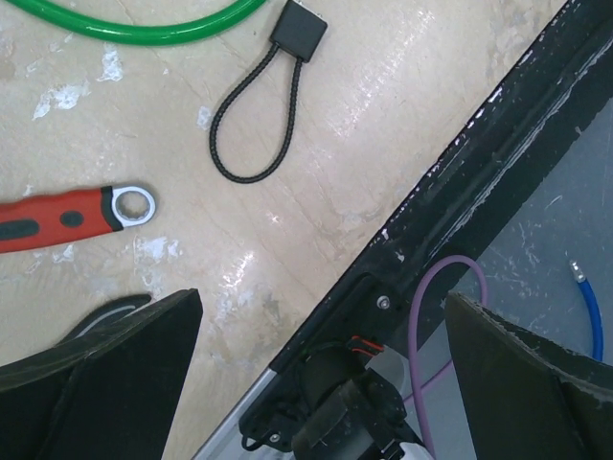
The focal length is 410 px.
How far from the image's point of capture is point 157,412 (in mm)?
116

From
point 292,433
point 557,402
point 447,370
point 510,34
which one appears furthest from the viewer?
point 447,370

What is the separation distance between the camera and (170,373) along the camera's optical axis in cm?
12.6

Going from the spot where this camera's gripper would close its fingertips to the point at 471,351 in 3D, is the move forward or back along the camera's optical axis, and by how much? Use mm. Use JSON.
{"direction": "back", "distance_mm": 35}

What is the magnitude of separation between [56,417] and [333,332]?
1.100ft

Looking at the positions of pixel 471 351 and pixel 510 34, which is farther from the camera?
pixel 510 34

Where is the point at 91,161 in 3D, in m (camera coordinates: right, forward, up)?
(-0.154, 0.309, 0.049)

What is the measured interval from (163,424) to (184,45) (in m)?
0.264

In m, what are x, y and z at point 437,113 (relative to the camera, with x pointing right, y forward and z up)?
(0.120, 0.367, 0.106)

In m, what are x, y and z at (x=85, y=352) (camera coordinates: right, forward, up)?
(-0.047, 0.091, -0.026)

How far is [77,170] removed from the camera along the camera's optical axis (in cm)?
30.9

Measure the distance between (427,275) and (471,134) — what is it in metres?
0.142

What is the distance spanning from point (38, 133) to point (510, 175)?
0.402 metres

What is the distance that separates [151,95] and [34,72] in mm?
71

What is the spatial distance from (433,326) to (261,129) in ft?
0.883

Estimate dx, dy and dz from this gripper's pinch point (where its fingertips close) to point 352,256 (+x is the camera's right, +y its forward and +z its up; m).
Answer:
(0.039, 0.241, 0.001)

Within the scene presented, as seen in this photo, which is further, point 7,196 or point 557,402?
point 7,196

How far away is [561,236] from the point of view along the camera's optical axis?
0.443 m

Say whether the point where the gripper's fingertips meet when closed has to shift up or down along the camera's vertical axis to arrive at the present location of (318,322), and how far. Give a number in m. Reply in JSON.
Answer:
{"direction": "down", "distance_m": 0.063}

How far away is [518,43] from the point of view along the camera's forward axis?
36.7cm

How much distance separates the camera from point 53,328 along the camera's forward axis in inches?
13.27

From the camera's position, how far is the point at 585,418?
0.197 ft

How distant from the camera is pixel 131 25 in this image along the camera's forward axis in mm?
291

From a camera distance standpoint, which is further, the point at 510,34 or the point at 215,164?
the point at 510,34

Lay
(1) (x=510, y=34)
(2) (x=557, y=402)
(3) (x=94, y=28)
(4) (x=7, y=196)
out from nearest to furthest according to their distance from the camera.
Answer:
(2) (x=557, y=402) < (3) (x=94, y=28) < (4) (x=7, y=196) < (1) (x=510, y=34)

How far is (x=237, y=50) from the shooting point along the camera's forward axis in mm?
311

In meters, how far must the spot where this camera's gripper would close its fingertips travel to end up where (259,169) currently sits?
0.212
